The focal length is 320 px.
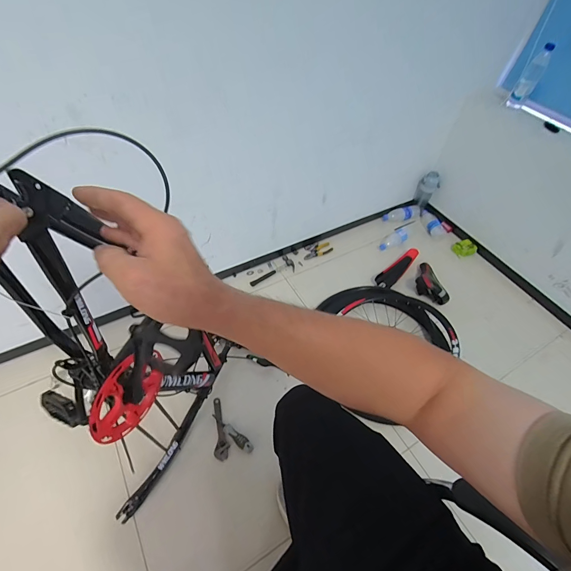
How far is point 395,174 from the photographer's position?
1499mm

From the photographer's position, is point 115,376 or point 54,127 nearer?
point 115,376

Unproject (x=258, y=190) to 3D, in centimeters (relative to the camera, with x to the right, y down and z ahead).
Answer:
(-10.5, -36.6, 123.0)

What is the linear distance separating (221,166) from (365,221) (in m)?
0.83

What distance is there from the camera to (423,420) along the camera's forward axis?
290 mm

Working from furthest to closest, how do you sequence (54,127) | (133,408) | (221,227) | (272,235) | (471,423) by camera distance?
1. (272,235)
2. (221,227)
3. (54,127)
4. (133,408)
5. (471,423)

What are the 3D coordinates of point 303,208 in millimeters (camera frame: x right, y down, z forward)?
(79, -333, 1386)

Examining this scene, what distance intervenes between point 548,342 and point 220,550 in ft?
4.71

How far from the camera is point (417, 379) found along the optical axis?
0.937 ft

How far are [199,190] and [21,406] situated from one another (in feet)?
2.90

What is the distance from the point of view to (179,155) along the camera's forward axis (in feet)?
3.24

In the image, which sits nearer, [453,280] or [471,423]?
[471,423]

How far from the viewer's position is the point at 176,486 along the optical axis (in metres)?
0.94

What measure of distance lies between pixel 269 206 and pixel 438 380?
1096 mm

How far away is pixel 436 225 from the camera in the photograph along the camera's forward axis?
162.1cm

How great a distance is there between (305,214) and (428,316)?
0.67 metres

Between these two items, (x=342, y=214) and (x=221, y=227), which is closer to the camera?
(x=221, y=227)

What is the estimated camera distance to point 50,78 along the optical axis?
0.71 metres

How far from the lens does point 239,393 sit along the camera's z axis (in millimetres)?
1093

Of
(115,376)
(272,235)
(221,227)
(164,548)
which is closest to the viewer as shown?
(115,376)

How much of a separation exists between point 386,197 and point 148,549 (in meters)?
1.61

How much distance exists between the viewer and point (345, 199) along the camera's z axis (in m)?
1.49

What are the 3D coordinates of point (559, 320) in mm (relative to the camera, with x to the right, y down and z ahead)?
(1167, 147, 1347)
